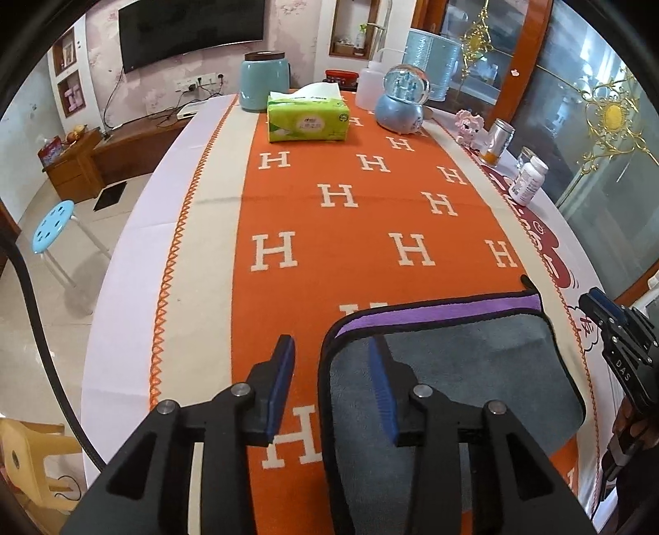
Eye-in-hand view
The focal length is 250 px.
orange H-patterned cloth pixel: (350, 214)
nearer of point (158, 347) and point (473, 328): point (158, 347)
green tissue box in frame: YES
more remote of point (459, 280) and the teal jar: the teal jar
